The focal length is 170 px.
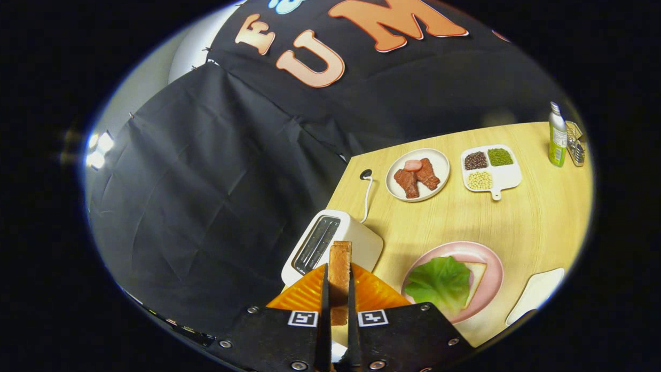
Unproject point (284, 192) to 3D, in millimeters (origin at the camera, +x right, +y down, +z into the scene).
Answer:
(-269, 44, 993)

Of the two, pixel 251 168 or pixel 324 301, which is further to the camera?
pixel 251 168

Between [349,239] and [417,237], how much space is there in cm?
17.3

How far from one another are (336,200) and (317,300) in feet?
2.02

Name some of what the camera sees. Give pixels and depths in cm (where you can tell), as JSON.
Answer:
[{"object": "bottle", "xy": [557, 135]}, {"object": "wire rack", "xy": [576, 144]}, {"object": "bread slice", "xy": [339, 271], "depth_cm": 11.5}, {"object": "white tray", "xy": [535, 293]}, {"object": "tabletop", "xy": [527, 219]}, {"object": "leafy greens", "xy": [439, 283], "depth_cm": 22.3}]

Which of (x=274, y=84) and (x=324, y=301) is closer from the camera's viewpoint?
(x=324, y=301)

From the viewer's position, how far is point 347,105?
77.1cm

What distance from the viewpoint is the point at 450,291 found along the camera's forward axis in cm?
19.4

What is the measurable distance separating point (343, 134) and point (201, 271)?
48.48 inches

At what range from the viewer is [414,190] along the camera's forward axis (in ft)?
1.43

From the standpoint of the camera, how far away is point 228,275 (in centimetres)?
70.9

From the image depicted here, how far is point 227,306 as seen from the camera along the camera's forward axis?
0.64 meters

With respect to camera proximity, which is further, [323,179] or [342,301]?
[323,179]

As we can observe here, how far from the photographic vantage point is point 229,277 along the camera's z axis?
0.71 metres

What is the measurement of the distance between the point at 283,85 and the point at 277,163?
1.719ft

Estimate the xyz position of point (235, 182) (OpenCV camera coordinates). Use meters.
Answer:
(-0.502, -0.025, 0.833)

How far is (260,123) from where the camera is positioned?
93.1 cm

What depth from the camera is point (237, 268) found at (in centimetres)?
74.7
